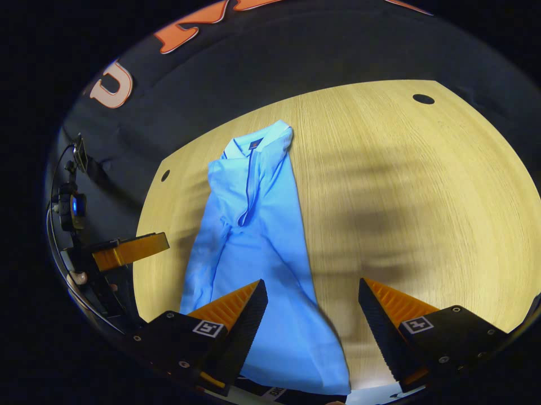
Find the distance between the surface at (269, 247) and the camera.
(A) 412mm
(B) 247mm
B
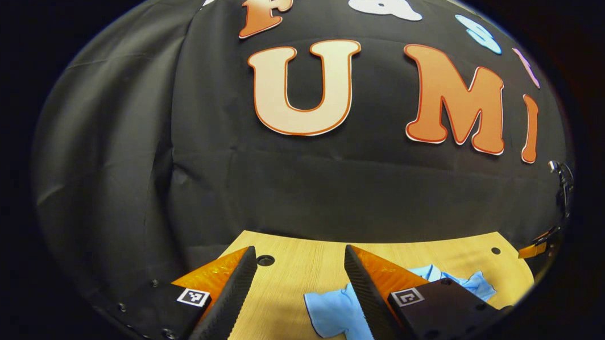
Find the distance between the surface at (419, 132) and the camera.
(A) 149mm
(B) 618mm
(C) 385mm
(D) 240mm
C
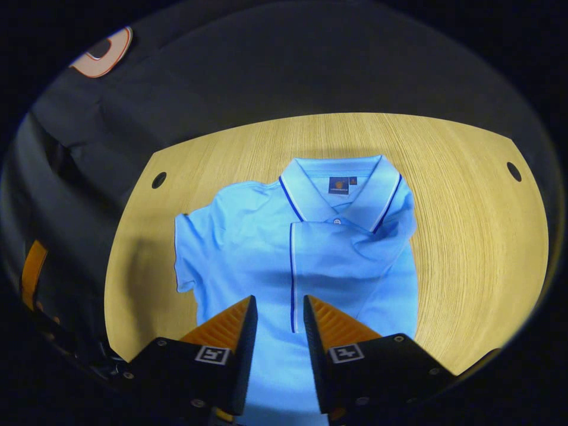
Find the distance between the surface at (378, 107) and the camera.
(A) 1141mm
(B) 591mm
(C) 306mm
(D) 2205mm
C
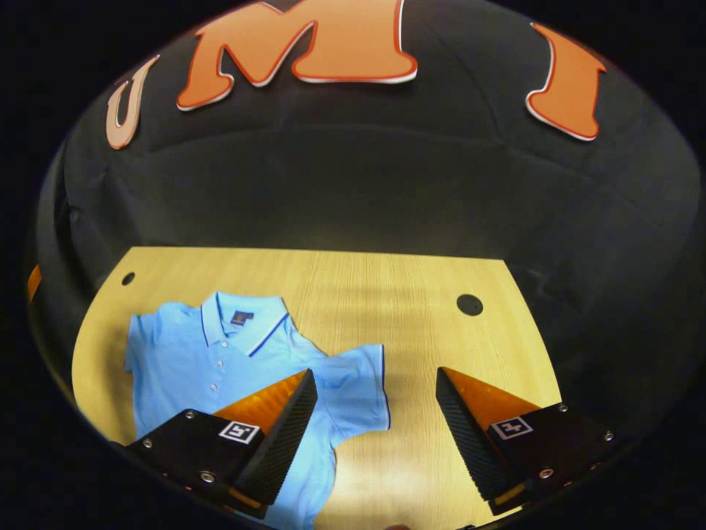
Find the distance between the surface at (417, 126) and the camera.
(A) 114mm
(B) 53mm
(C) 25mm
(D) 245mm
D
